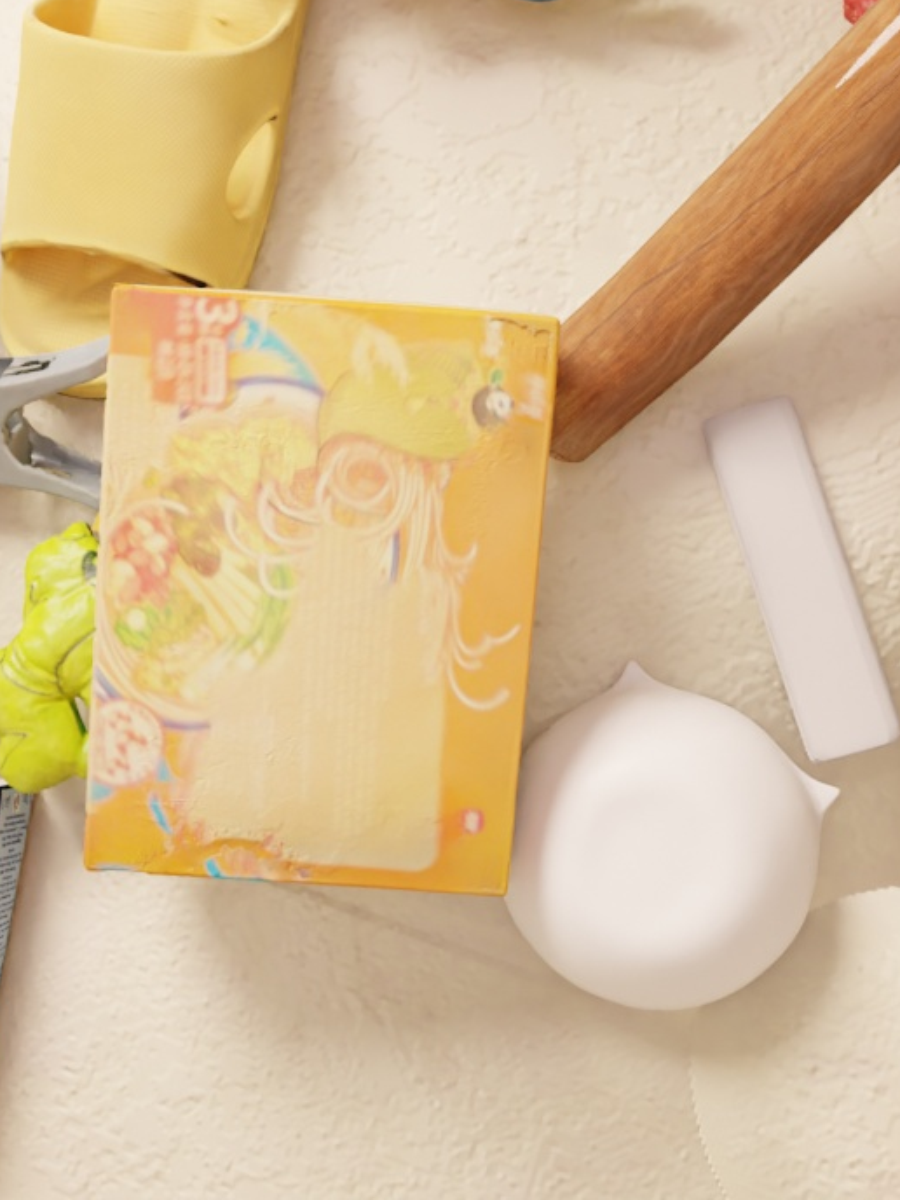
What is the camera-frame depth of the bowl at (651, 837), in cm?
55.5
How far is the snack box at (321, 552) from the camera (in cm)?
55.3
